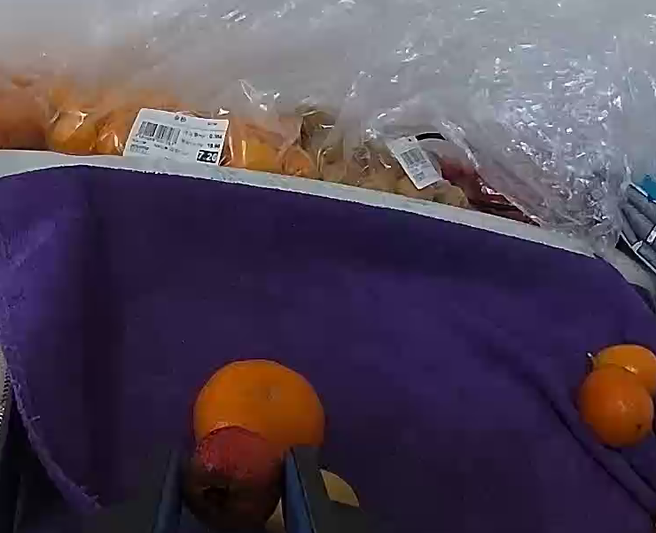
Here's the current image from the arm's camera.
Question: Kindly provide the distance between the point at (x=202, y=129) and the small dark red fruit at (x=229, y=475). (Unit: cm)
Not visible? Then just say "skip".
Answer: My estimate is 24.4 centimetres.

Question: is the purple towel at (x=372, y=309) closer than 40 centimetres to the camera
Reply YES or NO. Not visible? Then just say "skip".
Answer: YES

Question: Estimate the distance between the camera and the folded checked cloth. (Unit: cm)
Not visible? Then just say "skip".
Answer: skip

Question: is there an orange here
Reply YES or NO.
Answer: YES

